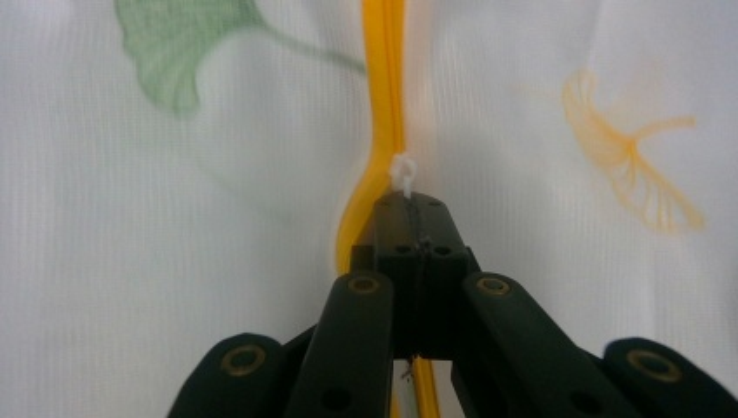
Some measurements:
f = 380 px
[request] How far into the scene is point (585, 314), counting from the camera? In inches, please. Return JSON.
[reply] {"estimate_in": 6.3}
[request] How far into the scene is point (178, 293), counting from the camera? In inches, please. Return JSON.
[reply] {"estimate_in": 5.2}
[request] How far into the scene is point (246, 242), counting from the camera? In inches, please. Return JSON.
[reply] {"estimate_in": 4.6}
